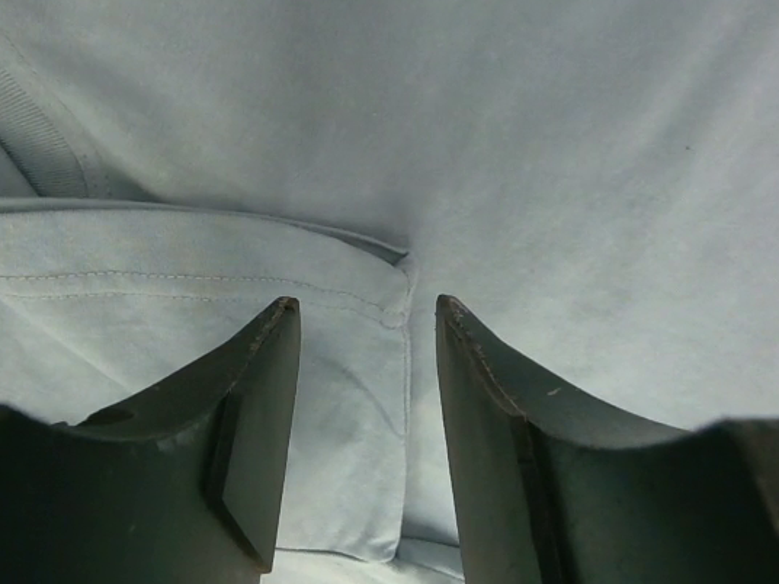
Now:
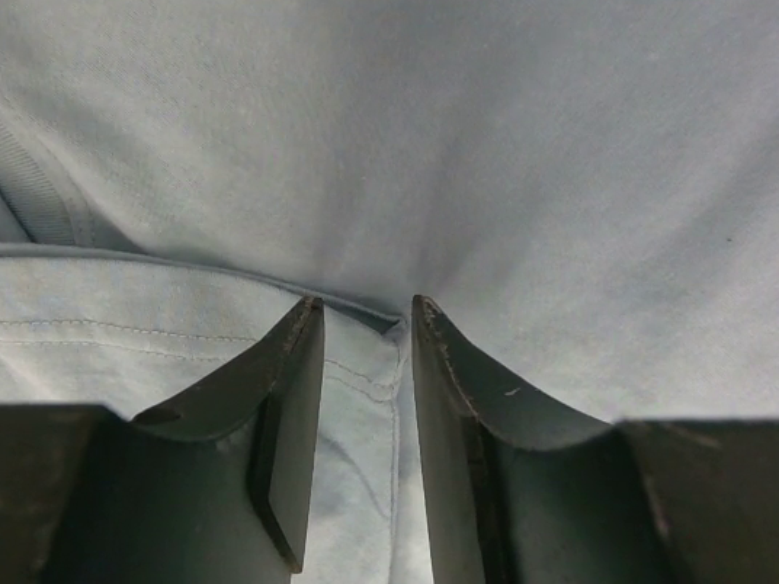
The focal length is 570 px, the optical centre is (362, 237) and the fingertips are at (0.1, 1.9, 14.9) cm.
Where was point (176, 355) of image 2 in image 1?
[202, 297]
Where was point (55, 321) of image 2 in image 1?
[81, 274]
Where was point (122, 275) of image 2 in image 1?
[145, 224]
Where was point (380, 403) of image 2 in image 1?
[392, 329]
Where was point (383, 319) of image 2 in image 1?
[394, 251]
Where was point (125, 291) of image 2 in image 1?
[149, 239]
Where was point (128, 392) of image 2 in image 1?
[154, 340]
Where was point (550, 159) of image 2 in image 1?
[537, 87]
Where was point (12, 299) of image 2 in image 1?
[38, 254]
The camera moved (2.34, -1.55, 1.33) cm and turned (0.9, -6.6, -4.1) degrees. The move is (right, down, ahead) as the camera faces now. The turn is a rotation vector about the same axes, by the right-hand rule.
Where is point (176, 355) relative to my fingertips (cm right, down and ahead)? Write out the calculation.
Match in image 1: (202, 297)
Lens distortion: small
With the camera's turn undone = (202, 297) rotated by (-0.9, 6.6, 4.1) degrees = (267, 295)
Disparity in x = 267 - 176 = 91 px
Pixels from centre = 267 - 362 = -95 px
Depth = (focal length · move right - pixels from centre · move ahead) / disparity = (570 · 2.34 - (-95) · 1.33) / 91 = (1333.8 - (-126.35)) / 91 = 1460.15 / 91 = 16.0 cm
Right of the camera = (x - centre x) · depth / focal length = (176 - 362) · 16.0 / 570 = -5.2 cm
Down from the camera = (y - centre y) · depth / focal length = (355 - 237) · 16.0 / 570 = 3.3 cm
Offset = (right, down, depth) - fingertips = (-5.2, 3.3, 16.0) - (0.1, 1.9, 14.9) = (-5.3, 1.4, 1.1) cm
Would the fingertips close on that exact spot? no
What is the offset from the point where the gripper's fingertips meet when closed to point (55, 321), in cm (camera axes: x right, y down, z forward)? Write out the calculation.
Match in image 1: (81, 274)
Lens distortion: small
With the camera's turn undone = (81, 274) rotated by (-0.9, 6.6, 4.1) degrees = (156, 264)
Disparity in x = 156 - 55 = 101 px
Pixels from centre = 156 - 362 = -206 px
Depth = (focal length · move right - pixels from centre · move ahead) / disparity = (570 · 2.34 - (-206) · 1.33) / 101 = (1333.8 - (-273.98)) / 101 = 1607.78 / 101 = 15.9 cm
Right of the camera = (x - centre x) · depth / focal length = (55 - 362) · 15.9 / 570 = -8.6 cm
Down from the camera = (y - centre y) · depth / focal length = (321 - 237) · 15.9 / 570 = 2.3 cm
Offset = (right, down, depth) - fingertips = (-8.6, 2.3, 15.9) - (0.1, 1.9, 14.9) = (-8.7, 0.4, 1.0) cm
Would the fingertips close on that exact spot? no
